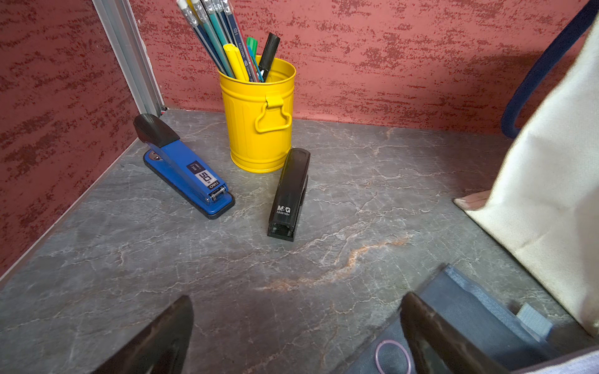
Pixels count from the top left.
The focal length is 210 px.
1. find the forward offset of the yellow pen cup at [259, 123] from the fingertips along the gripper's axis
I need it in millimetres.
~187 millimetres
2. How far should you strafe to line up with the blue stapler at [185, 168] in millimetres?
left by 120 millimetres
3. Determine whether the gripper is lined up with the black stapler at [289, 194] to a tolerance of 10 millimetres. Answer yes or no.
no
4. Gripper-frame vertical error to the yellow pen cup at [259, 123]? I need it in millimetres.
up by 38 millimetres
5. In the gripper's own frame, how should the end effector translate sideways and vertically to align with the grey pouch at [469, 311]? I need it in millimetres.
right by 158 millimetres and down by 95 millimetres
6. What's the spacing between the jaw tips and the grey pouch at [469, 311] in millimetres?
~194 millimetres
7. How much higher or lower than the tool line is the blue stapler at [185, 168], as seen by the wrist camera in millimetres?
up by 1 millimetre
